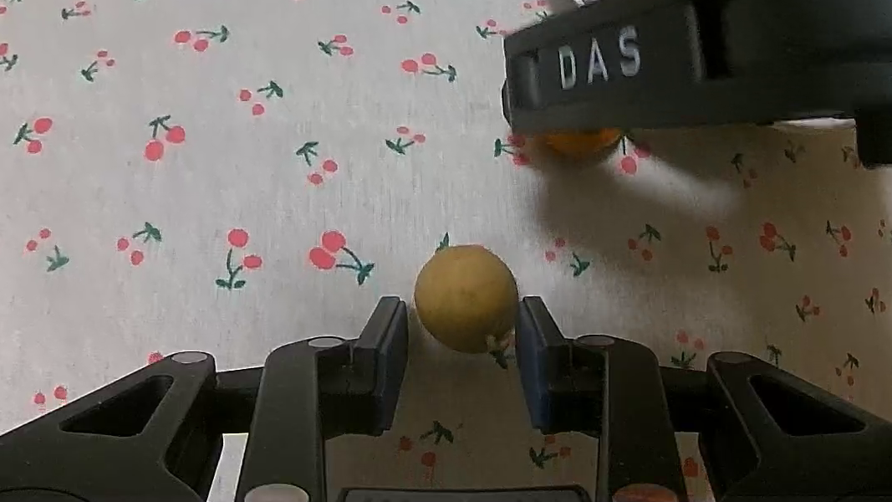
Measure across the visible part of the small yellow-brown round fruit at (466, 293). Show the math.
Physical span ≈ 2.9 cm
Opposite edges: (466, 244), (466, 353)
Span in pixels = 353 - 244 = 109 px
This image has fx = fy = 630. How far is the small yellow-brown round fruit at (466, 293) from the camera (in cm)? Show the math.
Distance from the camera = focal length · physical span / span in pixels = 630 · 2.9 / 109 = 16.8 cm
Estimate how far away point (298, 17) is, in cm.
21.9
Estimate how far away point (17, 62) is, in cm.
18.0
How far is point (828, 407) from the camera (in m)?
0.075
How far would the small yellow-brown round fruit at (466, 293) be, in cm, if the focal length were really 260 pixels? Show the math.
Distance from the camera = focal length · physical span / span in pixels = 260 · 2.9 / 109 = 6.9 cm
